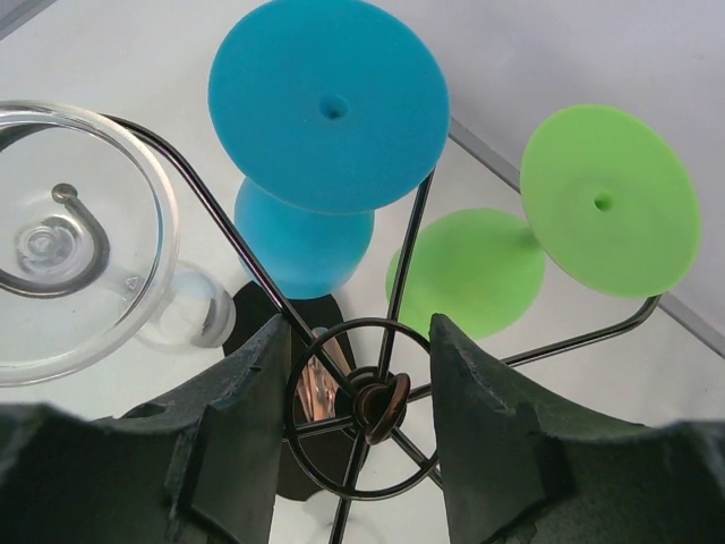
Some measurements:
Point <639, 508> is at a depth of 4.6 cm.
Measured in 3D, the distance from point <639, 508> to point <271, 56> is 14.4 cm.
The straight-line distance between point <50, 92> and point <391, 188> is 50.0 cm.
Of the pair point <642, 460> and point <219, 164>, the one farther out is point <219, 164>.
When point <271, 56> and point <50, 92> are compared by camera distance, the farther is point <50, 92>.
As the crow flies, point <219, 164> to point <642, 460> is 49.4 cm.
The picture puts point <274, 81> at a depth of 13.8 cm.
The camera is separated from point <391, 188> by 13.6 cm.
